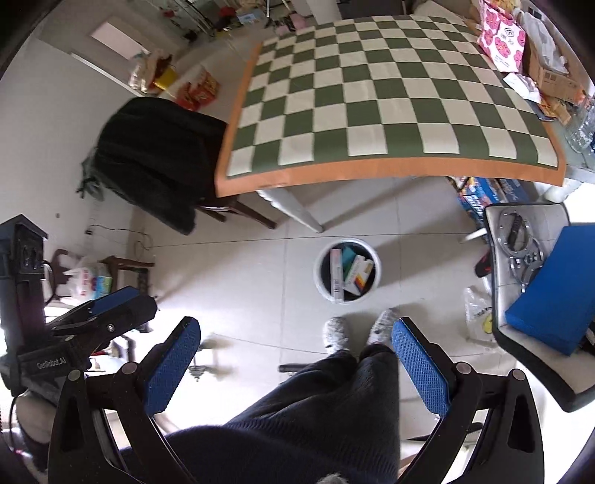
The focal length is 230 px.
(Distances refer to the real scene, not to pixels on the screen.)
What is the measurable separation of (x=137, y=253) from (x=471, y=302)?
8.699 feet

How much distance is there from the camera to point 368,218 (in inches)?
44.18

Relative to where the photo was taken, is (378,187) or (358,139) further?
(378,187)

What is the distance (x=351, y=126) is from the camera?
1.404ft

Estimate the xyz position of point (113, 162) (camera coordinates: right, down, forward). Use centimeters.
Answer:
(-77.7, -39.0, 69.5)

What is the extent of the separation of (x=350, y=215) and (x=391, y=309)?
51.5 cm

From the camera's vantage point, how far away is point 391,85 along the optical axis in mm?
406

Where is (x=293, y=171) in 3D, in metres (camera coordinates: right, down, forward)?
(-0.004, -0.176, 0.475)

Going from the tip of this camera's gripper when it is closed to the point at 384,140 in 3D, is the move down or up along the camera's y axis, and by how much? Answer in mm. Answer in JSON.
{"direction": "up", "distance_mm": 261}

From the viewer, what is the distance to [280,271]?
126.1 cm

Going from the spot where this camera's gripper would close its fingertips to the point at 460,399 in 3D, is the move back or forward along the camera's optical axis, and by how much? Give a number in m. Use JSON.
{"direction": "back", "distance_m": 0.082}

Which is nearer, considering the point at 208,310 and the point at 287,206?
the point at 287,206

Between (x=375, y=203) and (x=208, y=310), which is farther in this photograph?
(x=208, y=310)

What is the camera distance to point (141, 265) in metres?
1.644

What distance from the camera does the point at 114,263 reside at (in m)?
1.348

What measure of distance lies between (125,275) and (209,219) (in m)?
1.243

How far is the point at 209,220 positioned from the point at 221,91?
1492 mm

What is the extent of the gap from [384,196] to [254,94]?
0.818 m

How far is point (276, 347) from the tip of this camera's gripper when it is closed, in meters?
1.176

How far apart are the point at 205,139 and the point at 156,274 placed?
4.115ft

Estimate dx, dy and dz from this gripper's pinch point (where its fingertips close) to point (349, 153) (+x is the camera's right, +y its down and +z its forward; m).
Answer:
(0.106, -0.237, 0.293)

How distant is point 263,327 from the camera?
124.5 cm

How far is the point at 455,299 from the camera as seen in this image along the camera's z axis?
0.889 meters

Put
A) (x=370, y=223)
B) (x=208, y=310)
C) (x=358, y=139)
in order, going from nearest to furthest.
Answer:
(x=358, y=139) → (x=370, y=223) → (x=208, y=310)

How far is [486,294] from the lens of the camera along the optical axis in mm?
820

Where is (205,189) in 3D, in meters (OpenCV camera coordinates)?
(-0.428, -0.301, 1.001)

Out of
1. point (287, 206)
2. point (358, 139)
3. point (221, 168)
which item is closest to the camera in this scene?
point (358, 139)
